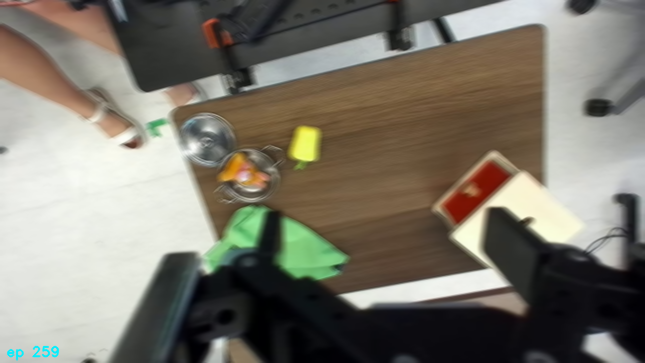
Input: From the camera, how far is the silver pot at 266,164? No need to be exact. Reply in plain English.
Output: The depth is 0.66 metres.
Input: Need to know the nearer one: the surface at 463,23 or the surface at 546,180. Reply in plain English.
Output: The surface at 463,23 is the nearer one.
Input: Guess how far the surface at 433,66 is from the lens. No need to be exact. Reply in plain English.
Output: Roughly 0.59 metres from the viewpoint.
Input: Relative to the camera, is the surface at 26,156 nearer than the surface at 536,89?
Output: No.
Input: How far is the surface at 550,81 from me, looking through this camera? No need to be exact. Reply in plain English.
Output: Looks like 1.26 metres.
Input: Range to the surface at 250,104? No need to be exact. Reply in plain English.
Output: Roughly 0.63 metres from the viewpoint.
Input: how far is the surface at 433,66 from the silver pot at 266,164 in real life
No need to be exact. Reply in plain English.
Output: approx 0.32 metres
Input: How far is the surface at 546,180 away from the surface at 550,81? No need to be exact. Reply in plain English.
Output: The distance is about 0.37 metres.
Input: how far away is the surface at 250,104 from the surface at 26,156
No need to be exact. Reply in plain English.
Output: About 1.29 metres.
